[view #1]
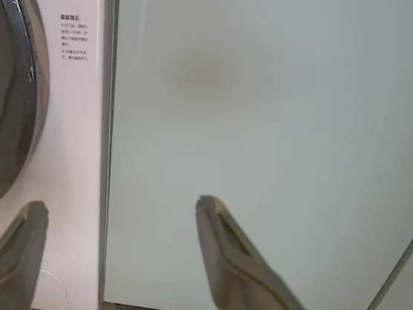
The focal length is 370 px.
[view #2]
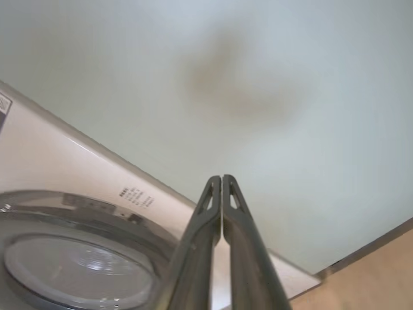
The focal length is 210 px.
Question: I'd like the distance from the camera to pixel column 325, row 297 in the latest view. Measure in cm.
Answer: Approximately 49 centimeters.

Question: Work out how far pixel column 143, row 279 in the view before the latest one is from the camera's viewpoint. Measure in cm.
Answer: Looks like 58 centimeters.

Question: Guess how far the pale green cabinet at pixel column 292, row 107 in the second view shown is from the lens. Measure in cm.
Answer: It's about 26 centimeters away.

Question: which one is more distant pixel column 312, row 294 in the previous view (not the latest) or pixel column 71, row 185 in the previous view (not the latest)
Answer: That's pixel column 312, row 294 in the previous view (not the latest).

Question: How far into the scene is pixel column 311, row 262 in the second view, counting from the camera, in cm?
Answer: About 44 centimeters.

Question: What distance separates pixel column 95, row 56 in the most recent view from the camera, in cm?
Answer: Roughly 24 centimeters.

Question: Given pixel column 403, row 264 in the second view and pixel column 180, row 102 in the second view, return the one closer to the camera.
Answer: Should be pixel column 180, row 102 in the second view.

